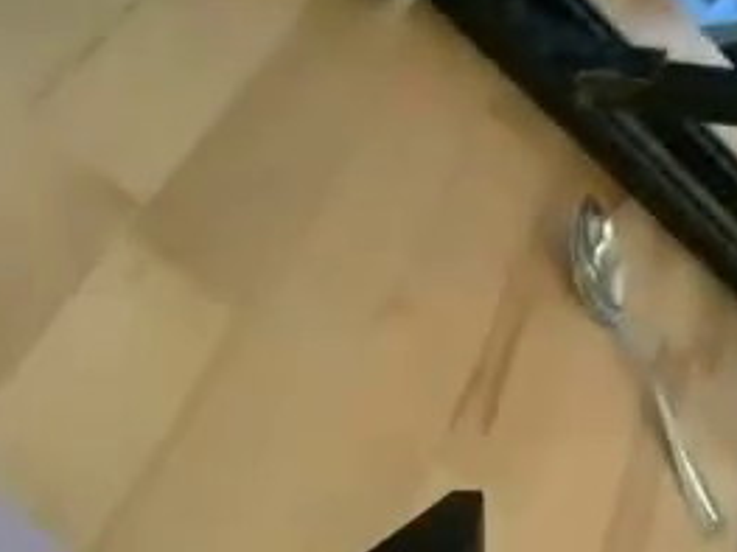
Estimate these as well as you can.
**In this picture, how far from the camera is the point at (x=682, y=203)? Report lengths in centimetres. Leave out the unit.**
50.1

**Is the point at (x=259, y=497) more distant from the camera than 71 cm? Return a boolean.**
False

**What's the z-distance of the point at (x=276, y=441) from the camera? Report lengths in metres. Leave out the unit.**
0.329

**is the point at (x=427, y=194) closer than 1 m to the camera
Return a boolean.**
True

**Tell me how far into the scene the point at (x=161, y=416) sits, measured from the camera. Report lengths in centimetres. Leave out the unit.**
31.0

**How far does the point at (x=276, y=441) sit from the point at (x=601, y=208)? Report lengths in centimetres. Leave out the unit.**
23.5

